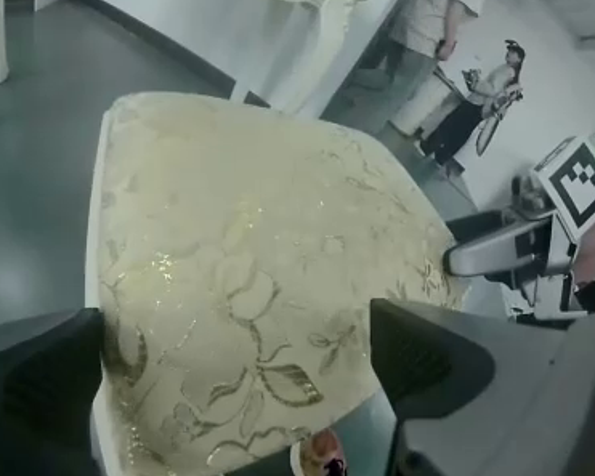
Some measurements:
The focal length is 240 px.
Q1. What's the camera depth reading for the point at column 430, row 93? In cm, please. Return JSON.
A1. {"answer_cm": 226.5}

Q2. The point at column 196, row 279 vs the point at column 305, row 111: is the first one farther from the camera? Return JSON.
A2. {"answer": false}

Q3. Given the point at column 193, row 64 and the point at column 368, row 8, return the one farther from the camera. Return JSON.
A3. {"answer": "point at column 193, row 64"}

